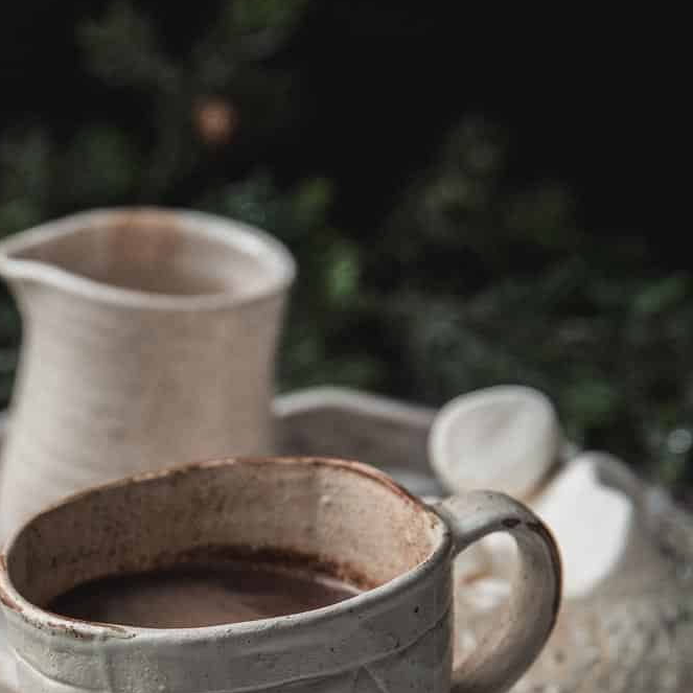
Question: How far does the camera sit from the white ceramic pitcher?
Answer: 78.9 centimetres

Question: If I'm looking through this camera, how far away is the white ceramic mug at (267, 677)?
Answer: 58.8 centimetres

Question: What's the camera depth reading for the point at (133, 525)?
Answer: 66.1 centimetres

